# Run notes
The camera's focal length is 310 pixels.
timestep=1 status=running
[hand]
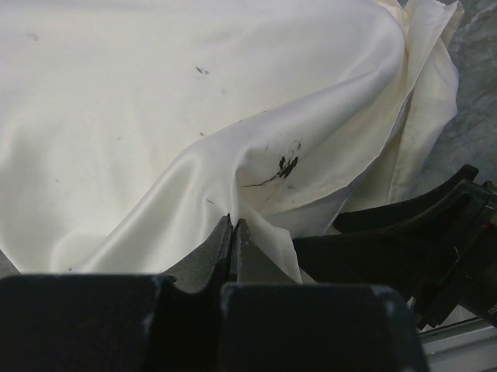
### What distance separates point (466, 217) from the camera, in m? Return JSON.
{"result_m": 0.142}

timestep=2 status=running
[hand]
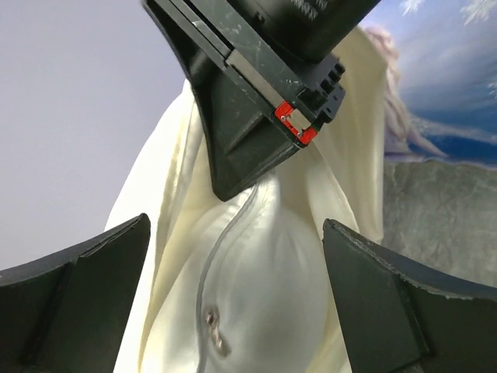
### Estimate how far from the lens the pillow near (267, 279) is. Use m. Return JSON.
{"result_m": 0.157}

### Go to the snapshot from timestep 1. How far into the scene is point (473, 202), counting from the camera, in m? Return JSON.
{"result_m": 0.138}

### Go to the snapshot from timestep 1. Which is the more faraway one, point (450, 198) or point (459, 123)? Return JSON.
{"result": "point (459, 123)"}

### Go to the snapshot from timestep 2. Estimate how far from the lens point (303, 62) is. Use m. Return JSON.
{"result_m": 0.131}

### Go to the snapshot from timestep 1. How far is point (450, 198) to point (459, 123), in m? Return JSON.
{"result_m": 0.252}

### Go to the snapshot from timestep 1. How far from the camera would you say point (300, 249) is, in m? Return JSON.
{"result_m": 0.199}

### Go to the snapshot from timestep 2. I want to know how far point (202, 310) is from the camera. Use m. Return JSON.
{"result_m": 0.145}

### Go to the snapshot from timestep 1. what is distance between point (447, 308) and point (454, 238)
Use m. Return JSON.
{"result_m": 0.053}

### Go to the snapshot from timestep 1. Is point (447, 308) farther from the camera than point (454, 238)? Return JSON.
{"result": true}

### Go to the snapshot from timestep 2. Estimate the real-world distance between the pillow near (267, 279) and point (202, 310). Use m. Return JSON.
{"result_m": 0.036}

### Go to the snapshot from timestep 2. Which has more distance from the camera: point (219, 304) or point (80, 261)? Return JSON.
{"result": "point (219, 304)"}

